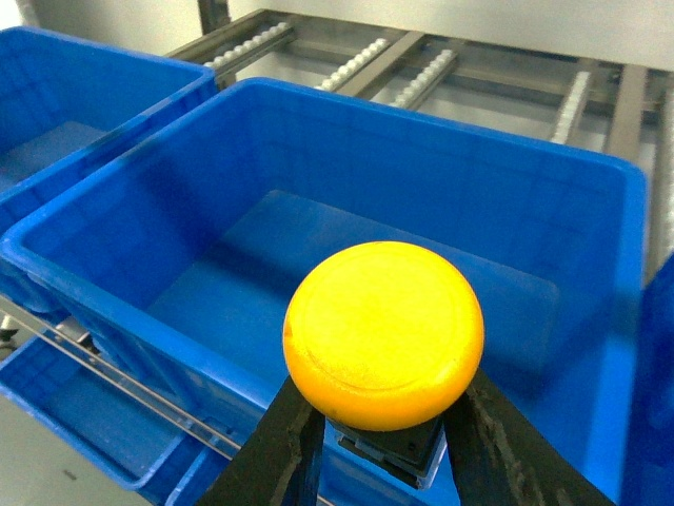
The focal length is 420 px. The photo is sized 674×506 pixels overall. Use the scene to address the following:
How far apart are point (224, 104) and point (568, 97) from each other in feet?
2.17

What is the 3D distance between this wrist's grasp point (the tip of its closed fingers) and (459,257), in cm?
40.4

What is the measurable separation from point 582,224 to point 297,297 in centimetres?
39.2

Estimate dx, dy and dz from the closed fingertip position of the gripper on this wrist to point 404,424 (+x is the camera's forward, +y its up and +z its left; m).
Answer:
(-0.033, -0.003, -0.001)

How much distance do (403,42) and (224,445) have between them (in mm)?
879

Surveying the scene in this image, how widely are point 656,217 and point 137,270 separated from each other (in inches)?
23.67

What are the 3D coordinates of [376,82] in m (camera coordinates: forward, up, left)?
(0.819, 0.350, -0.066)

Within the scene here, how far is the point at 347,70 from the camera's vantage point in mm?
897

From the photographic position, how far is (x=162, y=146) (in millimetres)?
410

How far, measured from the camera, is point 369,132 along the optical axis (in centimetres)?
44.6

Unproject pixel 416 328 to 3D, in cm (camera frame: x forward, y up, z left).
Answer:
(7.1, -1.1, -1.2)

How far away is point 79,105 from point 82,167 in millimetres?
400

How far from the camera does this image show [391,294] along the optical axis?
2.95 inches

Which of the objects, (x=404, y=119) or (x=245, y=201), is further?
(x=245, y=201)

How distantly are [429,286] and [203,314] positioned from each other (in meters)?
0.42

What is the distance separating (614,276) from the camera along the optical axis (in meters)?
0.28

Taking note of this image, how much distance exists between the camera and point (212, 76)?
0.50 metres

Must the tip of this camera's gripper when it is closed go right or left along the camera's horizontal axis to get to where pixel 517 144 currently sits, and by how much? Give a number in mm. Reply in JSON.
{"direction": "right", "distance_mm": 149}

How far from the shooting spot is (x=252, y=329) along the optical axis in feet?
1.45

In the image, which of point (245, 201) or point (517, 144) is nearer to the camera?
point (517, 144)

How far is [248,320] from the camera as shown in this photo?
449 mm

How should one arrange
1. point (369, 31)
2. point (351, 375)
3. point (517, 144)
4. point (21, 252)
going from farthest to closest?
point (369, 31), point (517, 144), point (21, 252), point (351, 375)

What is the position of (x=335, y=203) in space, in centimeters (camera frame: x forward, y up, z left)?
(54.7, 7.5, 0.9)

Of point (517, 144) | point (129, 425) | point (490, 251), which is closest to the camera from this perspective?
point (517, 144)

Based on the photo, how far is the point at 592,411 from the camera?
212mm

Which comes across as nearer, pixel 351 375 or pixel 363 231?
pixel 351 375

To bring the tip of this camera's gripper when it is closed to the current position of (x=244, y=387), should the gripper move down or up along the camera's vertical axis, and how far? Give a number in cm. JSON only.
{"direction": "down", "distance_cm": 4.4}
